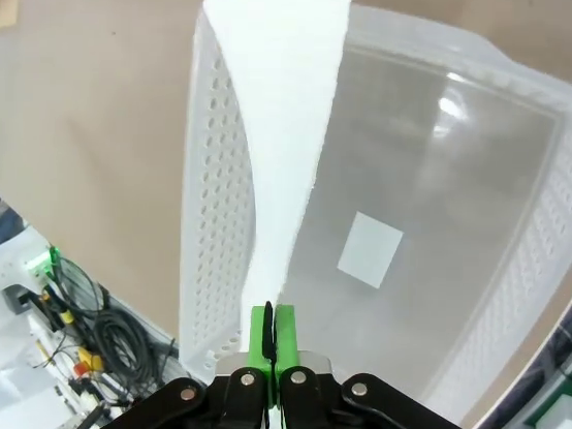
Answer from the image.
[request] Between the surface at 70,72 and the surface at 543,412, what's the distance? No need to be exact.
[reply] 151 centimeters
[request] Between the surface at 324,307 and the surface at 230,299, what's the distance? No need to be exact.
[reply] 8 centimeters
[request] Between the surface at 113,317 and the surface at 359,269, what's the distance? No need to be exact.
[reply] 72 centimeters
[request] Check if the surface at 359,269 is closer to camera than the surface at 543,412.
[reply] yes
[request] Tell which is farther away: the surface at 543,91 or the surface at 230,299.
[reply] the surface at 230,299
